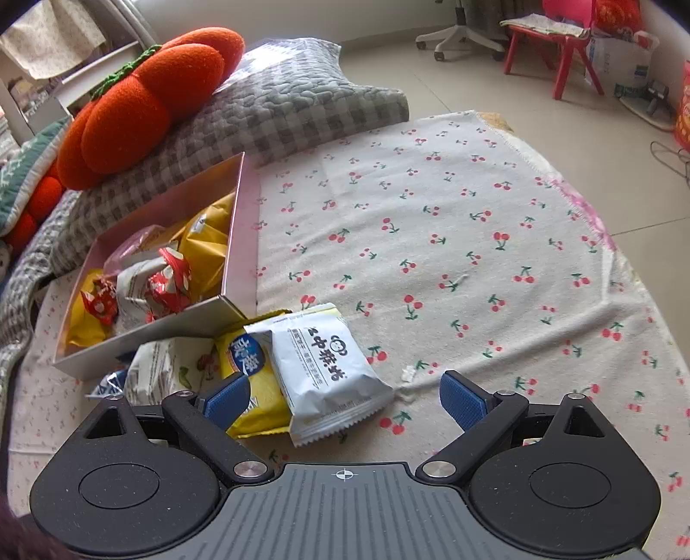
The surface at x=457, y=36 sits 118 cm from the camera.
The surface at x=171, y=136 sits 37 cm from the camera.
The surface at x=475, y=398 sits 10 cm from the camera.
The surface at x=387, y=457 sits 16 cm from the camera.
The surface at x=233, y=414 sits 11 cm from the camera.
The surface at x=441, y=104 sits 98 cm from the camera.
The picture puts the surface at x=503, y=179 at a depth of 25 cm.
